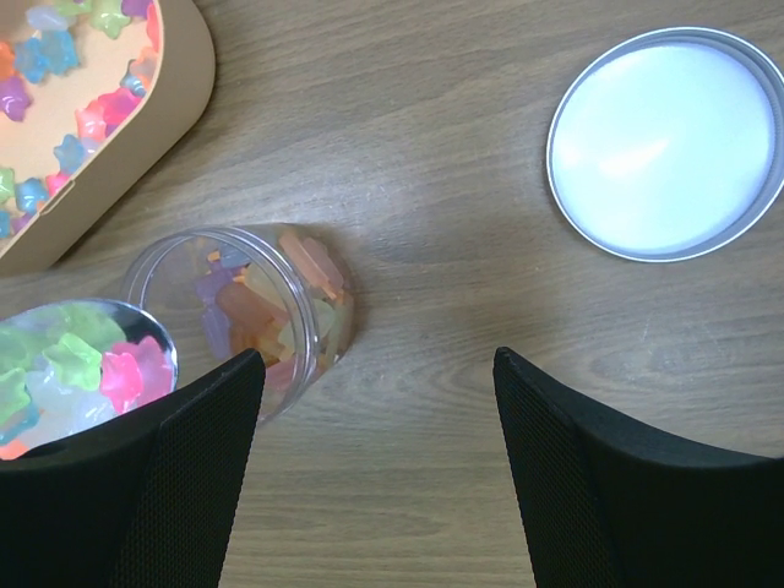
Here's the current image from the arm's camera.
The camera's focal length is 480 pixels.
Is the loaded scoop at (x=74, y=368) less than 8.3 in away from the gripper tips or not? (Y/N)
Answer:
Y.
